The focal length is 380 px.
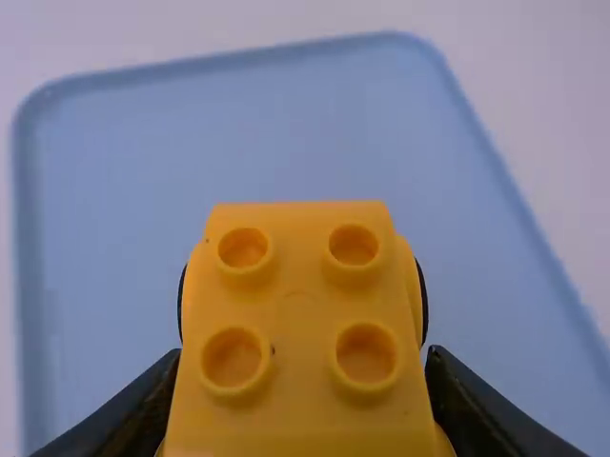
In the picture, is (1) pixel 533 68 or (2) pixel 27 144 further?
(1) pixel 533 68

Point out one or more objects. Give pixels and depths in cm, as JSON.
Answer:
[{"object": "taxi", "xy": [296, 308], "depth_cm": 7.0}]

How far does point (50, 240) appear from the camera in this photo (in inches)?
7.86

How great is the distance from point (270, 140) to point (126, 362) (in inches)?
5.81

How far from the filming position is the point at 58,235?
20.1cm

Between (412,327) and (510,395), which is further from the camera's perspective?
(510,395)

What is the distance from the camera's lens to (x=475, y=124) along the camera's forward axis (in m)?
0.25

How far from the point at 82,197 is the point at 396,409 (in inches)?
8.28

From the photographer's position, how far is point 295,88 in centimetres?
25.1

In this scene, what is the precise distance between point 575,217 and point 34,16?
1.257 feet

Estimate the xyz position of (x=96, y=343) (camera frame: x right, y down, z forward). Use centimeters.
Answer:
(-10.3, 5.5, 18.3)

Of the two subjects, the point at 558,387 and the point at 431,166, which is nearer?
the point at 558,387

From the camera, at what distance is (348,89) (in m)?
0.26

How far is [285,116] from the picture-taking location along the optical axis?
0.794 ft

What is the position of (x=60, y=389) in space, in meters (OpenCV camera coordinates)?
(-0.116, 0.074, 0.175)

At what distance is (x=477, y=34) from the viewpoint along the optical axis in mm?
293

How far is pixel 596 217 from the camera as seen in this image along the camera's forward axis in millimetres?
233

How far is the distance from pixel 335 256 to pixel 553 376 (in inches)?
7.32
